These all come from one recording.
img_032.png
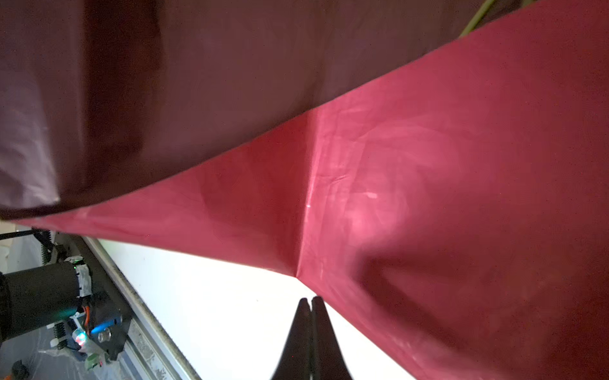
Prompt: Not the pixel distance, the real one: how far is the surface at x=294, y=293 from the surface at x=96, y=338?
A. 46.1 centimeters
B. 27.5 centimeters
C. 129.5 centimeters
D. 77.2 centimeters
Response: B. 27.5 centimeters

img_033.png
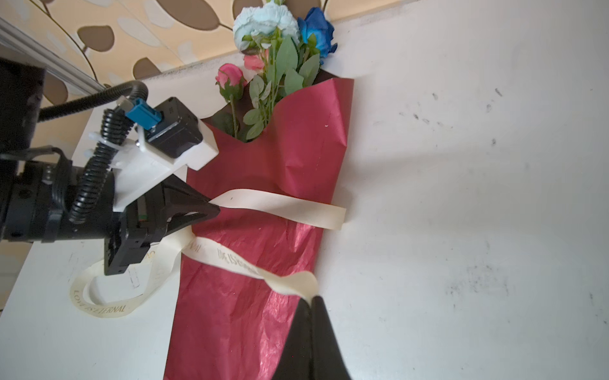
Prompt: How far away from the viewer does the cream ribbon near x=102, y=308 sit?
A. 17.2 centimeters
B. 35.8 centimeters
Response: B. 35.8 centimeters

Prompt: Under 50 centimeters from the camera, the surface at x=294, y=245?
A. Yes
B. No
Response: A. Yes

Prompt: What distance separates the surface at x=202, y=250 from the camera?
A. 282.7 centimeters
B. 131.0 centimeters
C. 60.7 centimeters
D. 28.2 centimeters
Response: D. 28.2 centimeters

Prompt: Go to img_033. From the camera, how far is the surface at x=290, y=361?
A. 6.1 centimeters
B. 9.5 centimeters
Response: A. 6.1 centimeters

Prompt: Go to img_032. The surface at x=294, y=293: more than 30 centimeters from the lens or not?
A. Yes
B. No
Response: B. No

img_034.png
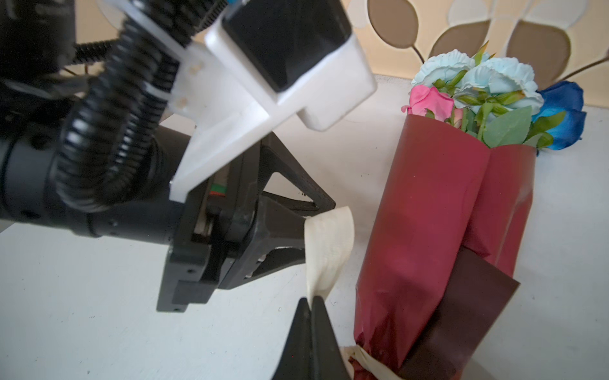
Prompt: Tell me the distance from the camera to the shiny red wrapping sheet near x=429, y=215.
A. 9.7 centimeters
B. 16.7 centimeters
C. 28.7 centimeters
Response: B. 16.7 centimeters

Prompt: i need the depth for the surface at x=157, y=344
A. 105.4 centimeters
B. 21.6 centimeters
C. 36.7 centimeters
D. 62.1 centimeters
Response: B. 21.6 centimeters

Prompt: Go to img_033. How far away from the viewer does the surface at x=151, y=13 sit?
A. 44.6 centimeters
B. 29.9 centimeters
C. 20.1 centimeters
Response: A. 44.6 centimeters

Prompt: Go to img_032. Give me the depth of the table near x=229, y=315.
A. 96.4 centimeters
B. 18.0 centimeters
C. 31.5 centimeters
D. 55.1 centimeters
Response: B. 18.0 centimeters

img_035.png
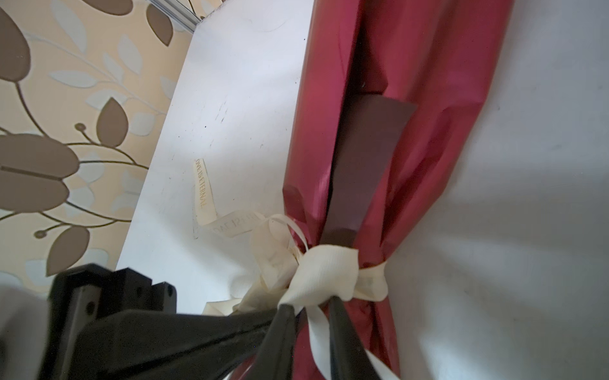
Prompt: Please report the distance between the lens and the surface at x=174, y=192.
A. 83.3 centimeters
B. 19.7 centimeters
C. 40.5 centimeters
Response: C. 40.5 centimeters

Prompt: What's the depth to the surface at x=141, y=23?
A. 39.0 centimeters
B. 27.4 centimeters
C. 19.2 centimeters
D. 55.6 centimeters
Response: D. 55.6 centimeters

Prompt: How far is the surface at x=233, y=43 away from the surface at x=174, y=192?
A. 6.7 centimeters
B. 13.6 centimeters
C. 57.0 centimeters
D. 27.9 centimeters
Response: D. 27.9 centimeters

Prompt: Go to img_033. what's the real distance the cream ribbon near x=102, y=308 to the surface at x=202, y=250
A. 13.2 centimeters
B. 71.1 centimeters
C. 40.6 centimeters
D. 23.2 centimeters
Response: D. 23.2 centimeters

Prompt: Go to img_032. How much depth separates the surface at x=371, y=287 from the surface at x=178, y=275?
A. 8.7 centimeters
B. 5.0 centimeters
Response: A. 8.7 centimeters

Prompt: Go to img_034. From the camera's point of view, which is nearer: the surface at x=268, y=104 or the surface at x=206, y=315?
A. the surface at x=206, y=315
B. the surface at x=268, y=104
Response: B. the surface at x=268, y=104

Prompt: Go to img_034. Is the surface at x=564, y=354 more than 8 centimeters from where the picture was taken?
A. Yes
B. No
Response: A. Yes

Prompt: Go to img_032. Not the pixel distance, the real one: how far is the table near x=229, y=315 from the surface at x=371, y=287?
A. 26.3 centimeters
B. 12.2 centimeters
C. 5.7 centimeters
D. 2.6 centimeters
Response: B. 12.2 centimeters

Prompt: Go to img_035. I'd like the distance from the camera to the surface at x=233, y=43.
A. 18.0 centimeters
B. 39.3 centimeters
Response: B. 39.3 centimeters

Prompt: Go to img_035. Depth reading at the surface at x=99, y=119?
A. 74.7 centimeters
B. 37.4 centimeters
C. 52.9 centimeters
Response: C. 52.9 centimeters

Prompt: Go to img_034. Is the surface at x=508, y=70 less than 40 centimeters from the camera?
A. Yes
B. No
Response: A. Yes

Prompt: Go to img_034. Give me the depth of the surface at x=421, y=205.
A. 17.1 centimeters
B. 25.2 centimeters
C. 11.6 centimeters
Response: A. 17.1 centimeters

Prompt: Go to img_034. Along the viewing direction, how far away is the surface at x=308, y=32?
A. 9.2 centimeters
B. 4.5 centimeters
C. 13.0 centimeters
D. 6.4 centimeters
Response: D. 6.4 centimeters

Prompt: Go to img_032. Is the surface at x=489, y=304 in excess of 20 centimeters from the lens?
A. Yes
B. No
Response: B. No

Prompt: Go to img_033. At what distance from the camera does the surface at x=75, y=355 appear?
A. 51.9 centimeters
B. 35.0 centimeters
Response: B. 35.0 centimeters

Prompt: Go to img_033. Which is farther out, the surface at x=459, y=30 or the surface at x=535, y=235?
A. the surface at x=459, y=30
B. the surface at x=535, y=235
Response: A. the surface at x=459, y=30

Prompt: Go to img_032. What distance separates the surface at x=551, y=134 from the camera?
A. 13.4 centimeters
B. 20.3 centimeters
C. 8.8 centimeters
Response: C. 8.8 centimeters

